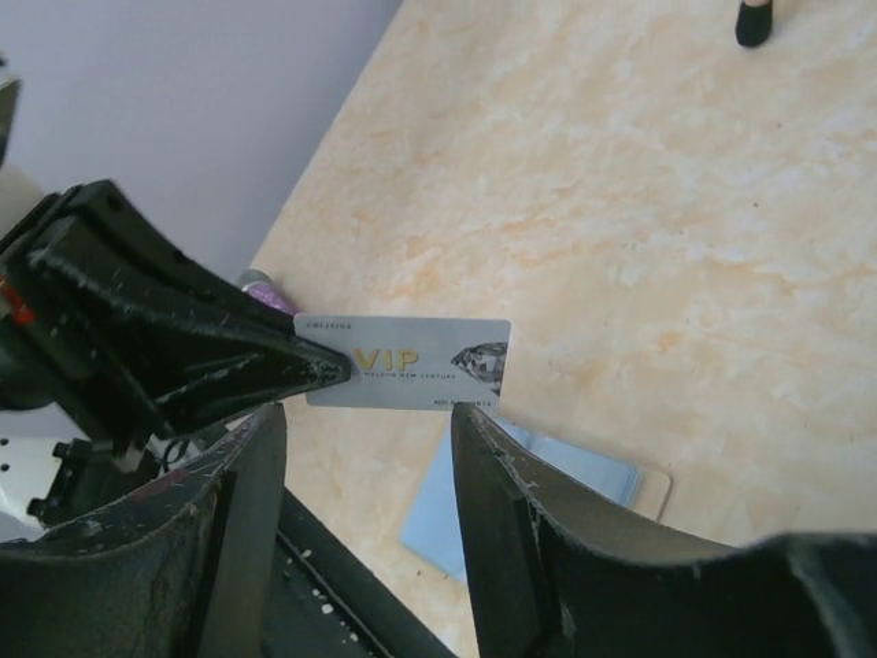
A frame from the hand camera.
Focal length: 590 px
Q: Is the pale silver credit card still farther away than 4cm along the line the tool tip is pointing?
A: yep
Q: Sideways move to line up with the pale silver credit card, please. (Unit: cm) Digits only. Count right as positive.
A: +2.1
